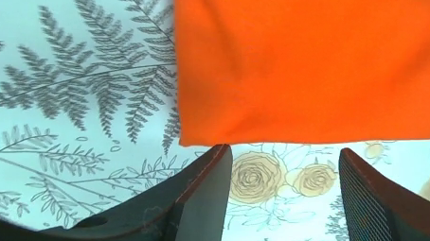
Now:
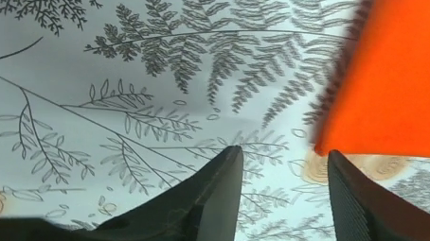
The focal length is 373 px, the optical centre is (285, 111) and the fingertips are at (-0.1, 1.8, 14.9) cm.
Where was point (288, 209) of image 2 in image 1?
[227, 235]
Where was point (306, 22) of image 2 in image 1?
[165, 55]
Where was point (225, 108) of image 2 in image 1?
[123, 139]
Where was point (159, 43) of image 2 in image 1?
[47, 91]
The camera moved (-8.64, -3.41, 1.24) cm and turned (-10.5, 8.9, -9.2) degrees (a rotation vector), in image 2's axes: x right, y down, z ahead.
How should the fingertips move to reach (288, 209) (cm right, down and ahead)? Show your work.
In image 1: (227, 235)
Lens distortion: small
Without the rotation = (227, 235) rotated by (10.5, -8.9, 9.2) degrees = (156, 151)
Disparity in x = 156 - 288 = -132 px
Pixels from centre = 156 - 285 = -129 px
Depth = (focal length · move right - pixels from centre · move ahead) / disparity = (373 · (-8.64) - (-129) · 1.24) / (-132) = (-3222.72 - (-159.96)) / (-132) = -3062.76 / (-132) = 23.2 cm
Right of the camera = (x - centre x) · depth / focal length = (288 - 285) · 23.2 / 373 = 0.2 cm
Down from the camera = (y - centre y) · depth / focal length = (209 - 111) · 23.2 / 373 = 6.1 cm
From the fingertips = (right, down, depth) - fingertips = (0.2, 6.1, 23.2) - (-0.1, 1.8, 14.9) = (0.3, 4.3, 8.3) cm
If I closed now, would that point be between the fingertips? no
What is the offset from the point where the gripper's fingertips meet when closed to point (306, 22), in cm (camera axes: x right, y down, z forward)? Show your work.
In image 1: (165, 55)
Lens distortion: small
Without the rotation = (165, 55) rotated by (10.5, -8.9, 9.2) degrees = (107, -50)
Disparity in x = 107 - 306 = -199 px
Pixels from centre = 107 - 285 = -178 px
Depth = (focal length · move right - pixels from centre · move ahead) / disparity = (373 · (-8.64) - (-178) · 1.24) / (-199) = (-3222.72 - (-220.72)) / (-199) = -3002 / (-199) = 15.1 cm
Right of the camera = (x - centre x) · depth / focal length = (306 - 285) · 15.1 / 373 = 0.9 cm
Down from the camera = (y - centre y) · depth / focal length = (22 - 111) · 15.1 / 373 = -3.6 cm
From the fingertips = (right, down, depth) - fingertips = (0.9, -3.6, 15.1) - (-0.1, 1.8, 14.9) = (1.0, -5.4, 0.2) cm
If I closed now, would that point be between the fingertips? no
